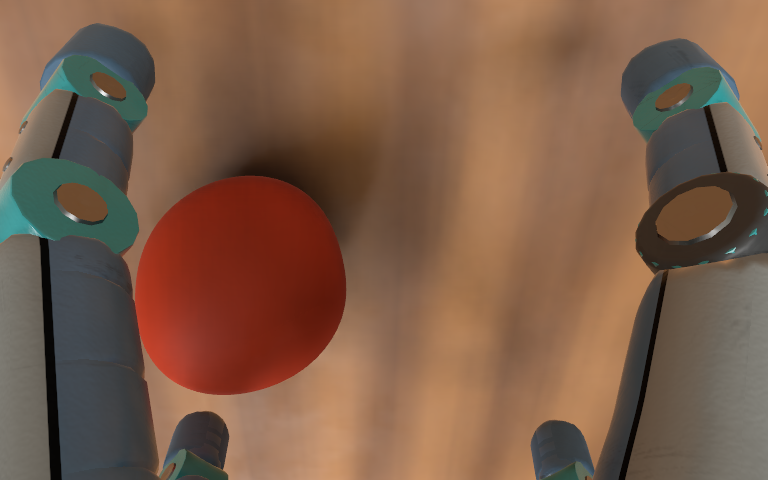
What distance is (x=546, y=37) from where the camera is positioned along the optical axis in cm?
12.6

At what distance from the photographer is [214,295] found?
110 millimetres

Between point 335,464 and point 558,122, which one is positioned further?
point 335,464

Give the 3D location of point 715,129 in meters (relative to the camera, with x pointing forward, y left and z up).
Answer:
(0.069, -0.045, 0.015)

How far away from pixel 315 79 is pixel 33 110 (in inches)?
2.77

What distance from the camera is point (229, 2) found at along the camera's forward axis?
0.12 meters

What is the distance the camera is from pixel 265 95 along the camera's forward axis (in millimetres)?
134

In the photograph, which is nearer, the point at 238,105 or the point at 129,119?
the point at 129,119

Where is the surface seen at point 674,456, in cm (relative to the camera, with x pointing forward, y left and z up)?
(4.4, -2.5, -1.9)

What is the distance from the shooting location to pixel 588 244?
15.6 centimetres

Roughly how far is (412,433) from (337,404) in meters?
0.03

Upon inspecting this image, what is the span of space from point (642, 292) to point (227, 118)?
137mm

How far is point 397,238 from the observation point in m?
0.16

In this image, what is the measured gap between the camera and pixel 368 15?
124mm

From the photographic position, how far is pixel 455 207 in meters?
0.15

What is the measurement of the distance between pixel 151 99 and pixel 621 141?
12.6 centimetres

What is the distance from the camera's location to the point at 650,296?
0.06m

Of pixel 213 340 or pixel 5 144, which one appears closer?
pixel 213 340

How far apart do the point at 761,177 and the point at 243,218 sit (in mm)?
94

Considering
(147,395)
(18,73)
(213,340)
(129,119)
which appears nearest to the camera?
(147,395)

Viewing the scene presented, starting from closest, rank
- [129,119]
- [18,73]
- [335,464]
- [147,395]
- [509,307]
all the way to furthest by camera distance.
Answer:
[147,395] < [129,119] < [18,73] < [509,307] < [335,464]

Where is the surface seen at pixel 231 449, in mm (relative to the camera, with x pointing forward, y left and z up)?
(208, 62, -85)

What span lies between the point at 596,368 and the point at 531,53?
114 millimetres
